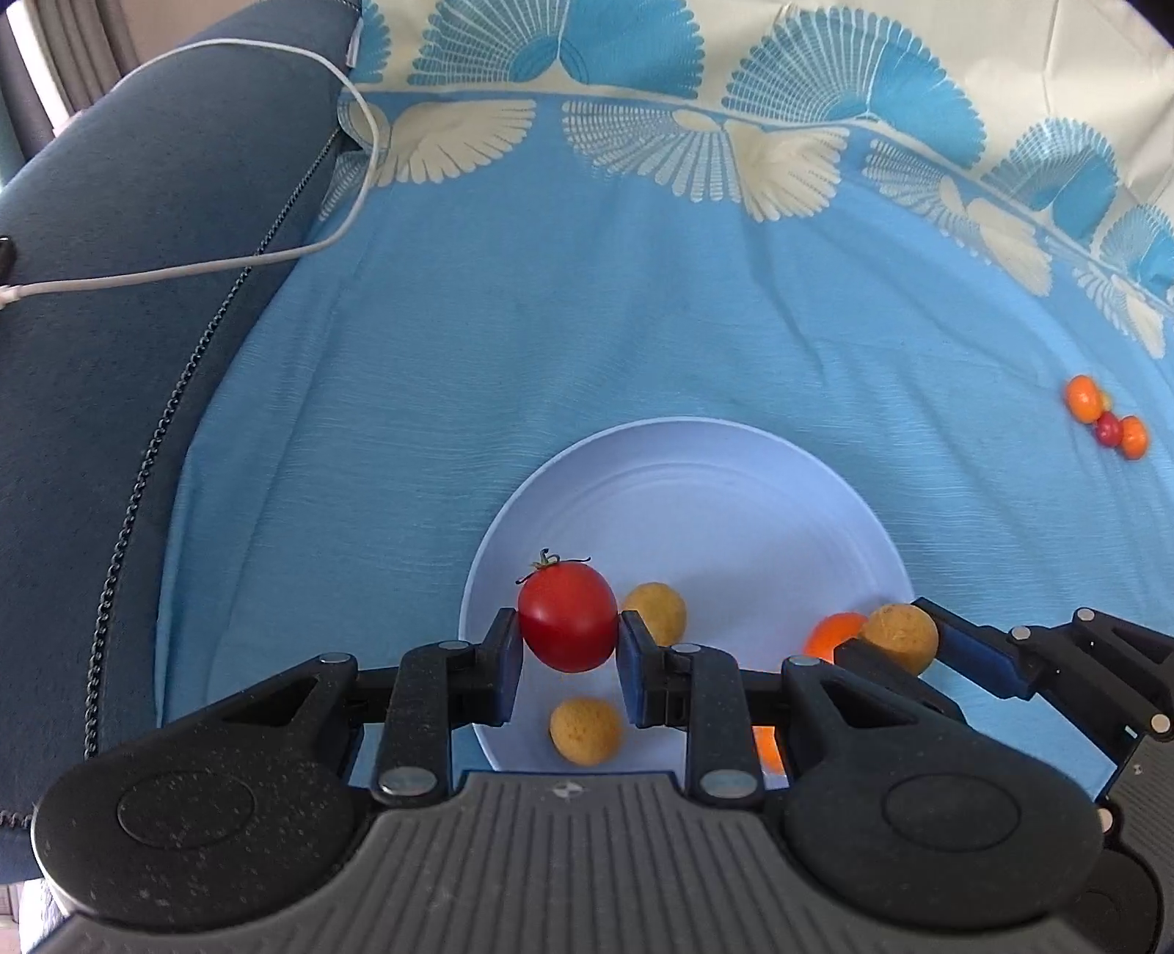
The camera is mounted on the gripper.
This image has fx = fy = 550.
[request] gripper aperture needed for the tomato located at (x=569, y=617)? [m]
[reply] 0.026m
[request] How far from the camera would you say the tomato located at (x=569, y=617) is? [m]
[reply] 0.134m
[request] distance the tomato located at (x=569, y=617) and the dark blue armrest located at (x=210, y=153)
[m]
[reply] 0.314m
